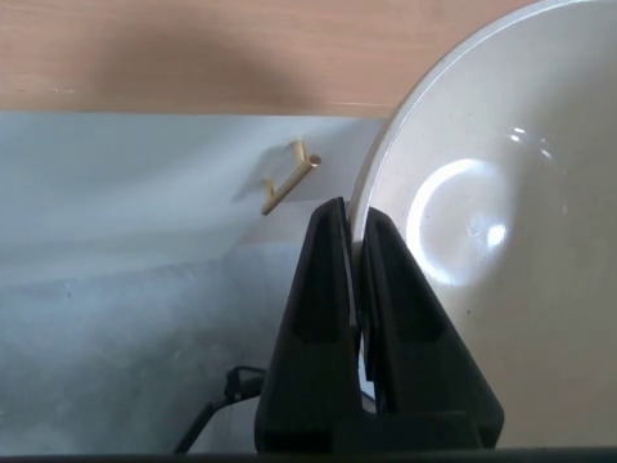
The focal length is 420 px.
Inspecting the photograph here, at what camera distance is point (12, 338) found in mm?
775

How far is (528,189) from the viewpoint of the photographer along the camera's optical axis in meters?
0.18

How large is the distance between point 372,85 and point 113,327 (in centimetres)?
78.1

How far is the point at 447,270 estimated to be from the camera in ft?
0.58

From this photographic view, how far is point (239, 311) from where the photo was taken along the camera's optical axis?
94.6cm

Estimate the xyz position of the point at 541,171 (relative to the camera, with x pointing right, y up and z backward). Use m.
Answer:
(0.098, 0.025, -0.174)

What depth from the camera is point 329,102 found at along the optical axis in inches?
9.60

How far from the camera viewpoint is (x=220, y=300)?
0.93 meters

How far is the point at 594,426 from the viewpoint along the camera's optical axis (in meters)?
0.15

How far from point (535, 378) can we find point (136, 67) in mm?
222

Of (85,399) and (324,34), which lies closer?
(324,34)

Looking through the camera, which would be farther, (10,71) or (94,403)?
(94,403)

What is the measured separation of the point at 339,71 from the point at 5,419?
2.864 ft

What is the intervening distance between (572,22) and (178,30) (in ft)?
0.57

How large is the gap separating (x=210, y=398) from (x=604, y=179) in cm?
89.5

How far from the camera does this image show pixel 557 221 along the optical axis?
177 millimetres

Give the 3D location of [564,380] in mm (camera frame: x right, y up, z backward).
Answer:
(105, -61, -166)

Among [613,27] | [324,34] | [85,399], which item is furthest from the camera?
[85,399]

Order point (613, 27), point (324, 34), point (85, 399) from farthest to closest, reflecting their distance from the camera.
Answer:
point (85, 399), point (324, 34), point (613, 27)

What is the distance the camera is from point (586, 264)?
176 millimetres

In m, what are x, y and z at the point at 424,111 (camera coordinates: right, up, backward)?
(0.040, 0.041, -0.142)

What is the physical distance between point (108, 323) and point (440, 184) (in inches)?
32.89

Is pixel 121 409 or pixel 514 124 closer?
pixel 514 124
